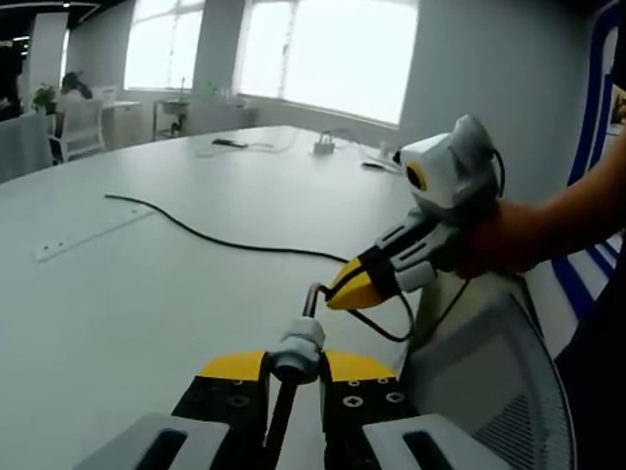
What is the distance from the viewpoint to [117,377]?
0.772 ft

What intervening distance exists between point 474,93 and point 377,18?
1.094m

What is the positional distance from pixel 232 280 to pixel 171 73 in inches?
157.53

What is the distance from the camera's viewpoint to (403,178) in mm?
1309

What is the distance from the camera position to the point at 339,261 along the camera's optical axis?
55.3 centimetres

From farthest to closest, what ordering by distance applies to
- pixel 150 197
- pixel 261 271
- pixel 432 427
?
1. pixel 150 197
2. pixel 261 271
3. pixel 432 427

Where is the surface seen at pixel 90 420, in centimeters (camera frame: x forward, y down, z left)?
(17.6, 19.5, 22.0)

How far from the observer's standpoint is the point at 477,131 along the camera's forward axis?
7.39 inches

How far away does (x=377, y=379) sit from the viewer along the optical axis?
0.293 ft

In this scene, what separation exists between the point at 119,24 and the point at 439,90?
545.7cm

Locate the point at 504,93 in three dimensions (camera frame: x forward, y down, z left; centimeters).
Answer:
(175.0, -113.2, -160.7)

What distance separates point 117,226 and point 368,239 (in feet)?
1.838

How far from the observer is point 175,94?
3200 millimetres

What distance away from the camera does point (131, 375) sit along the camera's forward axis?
24.6cm

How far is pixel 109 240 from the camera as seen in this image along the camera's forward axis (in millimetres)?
448

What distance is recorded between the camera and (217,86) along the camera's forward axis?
112.92 inches

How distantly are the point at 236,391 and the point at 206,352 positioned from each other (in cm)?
26.8

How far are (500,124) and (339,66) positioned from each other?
1.539m

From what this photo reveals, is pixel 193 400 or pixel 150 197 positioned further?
pixel 150 197

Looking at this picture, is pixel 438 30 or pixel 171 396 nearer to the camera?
pixel 171 396

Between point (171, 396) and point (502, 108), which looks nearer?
point (171, 396)

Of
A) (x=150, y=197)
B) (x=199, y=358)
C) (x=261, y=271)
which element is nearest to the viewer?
(x=199, y=358)

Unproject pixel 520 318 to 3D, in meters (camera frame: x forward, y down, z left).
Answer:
(0.231, 0.088, -0.218)
